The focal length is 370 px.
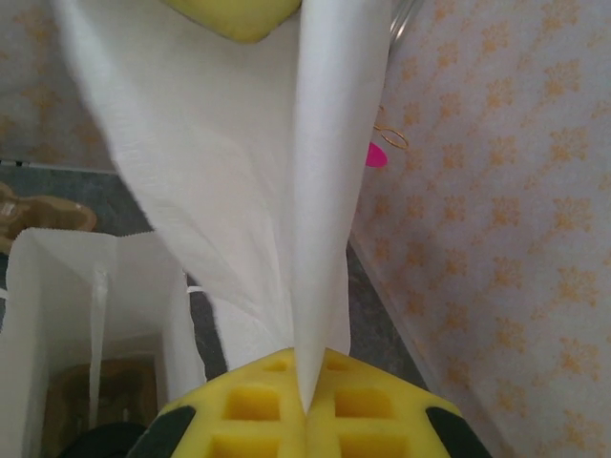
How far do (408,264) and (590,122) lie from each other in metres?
0.380

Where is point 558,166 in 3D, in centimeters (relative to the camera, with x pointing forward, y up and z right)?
(51.0, 8.2, 34.3)

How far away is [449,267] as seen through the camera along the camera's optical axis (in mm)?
662

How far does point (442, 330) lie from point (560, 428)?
0.216 m

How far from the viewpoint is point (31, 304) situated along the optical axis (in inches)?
10.59

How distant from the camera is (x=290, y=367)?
0.080 meters

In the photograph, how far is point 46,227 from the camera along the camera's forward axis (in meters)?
0.549

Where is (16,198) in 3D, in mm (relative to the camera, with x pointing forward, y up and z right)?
(524, 38, -415)

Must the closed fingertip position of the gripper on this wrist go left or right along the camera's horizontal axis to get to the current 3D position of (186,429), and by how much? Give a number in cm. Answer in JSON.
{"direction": "left", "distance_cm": 1.9}

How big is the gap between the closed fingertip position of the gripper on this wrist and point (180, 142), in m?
0.078

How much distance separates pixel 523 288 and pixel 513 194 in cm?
14.2

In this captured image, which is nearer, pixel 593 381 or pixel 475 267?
pixel 593 381

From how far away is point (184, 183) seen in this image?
0.387 feet

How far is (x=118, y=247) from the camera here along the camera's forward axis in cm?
29.9

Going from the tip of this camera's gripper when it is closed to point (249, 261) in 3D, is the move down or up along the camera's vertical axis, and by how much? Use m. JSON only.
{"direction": "up", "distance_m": 0.024}

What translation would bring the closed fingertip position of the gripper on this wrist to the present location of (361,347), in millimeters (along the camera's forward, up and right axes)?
(549, -175, 89)

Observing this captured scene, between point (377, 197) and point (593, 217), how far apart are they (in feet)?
1.378

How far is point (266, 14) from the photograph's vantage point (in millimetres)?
63

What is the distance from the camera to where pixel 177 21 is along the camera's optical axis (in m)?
0.108

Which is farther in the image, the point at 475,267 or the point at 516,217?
the point at 475,267

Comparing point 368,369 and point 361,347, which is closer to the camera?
point 368,369

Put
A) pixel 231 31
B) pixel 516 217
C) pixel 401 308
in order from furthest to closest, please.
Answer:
pixel 401 308
pixel 516 217
pixel 231 31

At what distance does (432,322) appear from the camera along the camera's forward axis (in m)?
0.688

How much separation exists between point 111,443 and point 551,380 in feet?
1.766

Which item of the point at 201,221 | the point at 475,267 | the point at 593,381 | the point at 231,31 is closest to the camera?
the point at 231,31

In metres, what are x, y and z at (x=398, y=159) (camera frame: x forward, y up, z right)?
(0.778, 0.138, 0.186)

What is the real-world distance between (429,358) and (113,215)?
627mm
